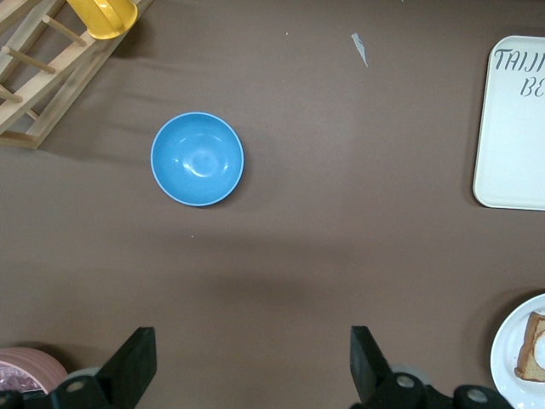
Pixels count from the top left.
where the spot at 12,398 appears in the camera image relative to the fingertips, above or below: below
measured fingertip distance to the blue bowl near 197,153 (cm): 39.0
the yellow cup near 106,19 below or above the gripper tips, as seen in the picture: above
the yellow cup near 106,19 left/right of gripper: left
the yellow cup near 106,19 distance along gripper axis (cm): 27.1
